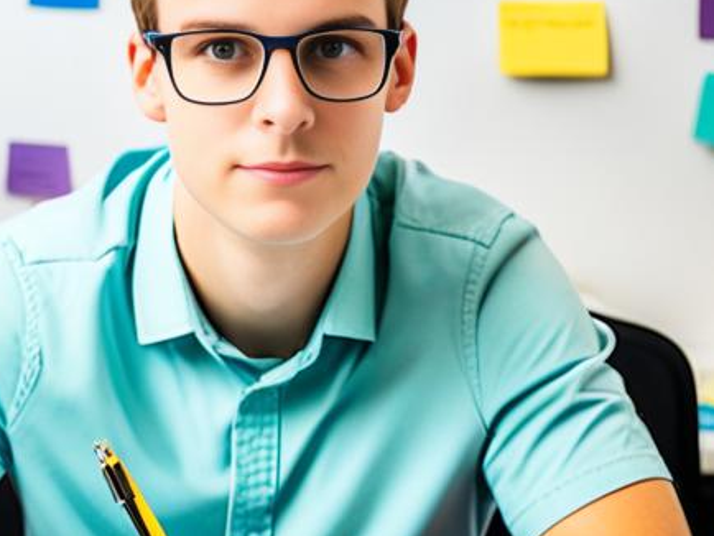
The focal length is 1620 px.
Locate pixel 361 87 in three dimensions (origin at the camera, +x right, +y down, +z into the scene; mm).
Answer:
(2, -124, 1131)

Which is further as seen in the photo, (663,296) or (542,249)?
(663,296)

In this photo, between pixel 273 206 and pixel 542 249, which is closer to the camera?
pixel 273 206

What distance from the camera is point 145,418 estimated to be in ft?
4.04

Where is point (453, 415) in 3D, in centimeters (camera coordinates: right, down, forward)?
(7, 11, 124)

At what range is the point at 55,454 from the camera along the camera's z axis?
123cm

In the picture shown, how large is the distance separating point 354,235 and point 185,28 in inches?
8.8

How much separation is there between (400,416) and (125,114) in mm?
1350

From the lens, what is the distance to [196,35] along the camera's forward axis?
3.64 ft

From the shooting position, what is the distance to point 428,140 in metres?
2.50

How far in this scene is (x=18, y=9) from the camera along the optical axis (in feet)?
8.06

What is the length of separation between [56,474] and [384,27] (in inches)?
16.5

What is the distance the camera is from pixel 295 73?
109 centimetres

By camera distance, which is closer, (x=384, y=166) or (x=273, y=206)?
(x=273, y=206)

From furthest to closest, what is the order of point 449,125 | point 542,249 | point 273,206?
point 449,125 → point 542,249 → point 273,206

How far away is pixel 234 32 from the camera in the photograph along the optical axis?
110cm

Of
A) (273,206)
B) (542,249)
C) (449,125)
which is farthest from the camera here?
(449,125)

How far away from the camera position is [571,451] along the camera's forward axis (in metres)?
1.18

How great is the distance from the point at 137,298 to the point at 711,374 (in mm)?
1399

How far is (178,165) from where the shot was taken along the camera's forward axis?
1.14 meters

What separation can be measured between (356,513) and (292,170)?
29 cm

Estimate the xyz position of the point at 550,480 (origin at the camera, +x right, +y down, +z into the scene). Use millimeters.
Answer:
(137, 152, 1173)

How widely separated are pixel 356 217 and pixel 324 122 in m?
0.19
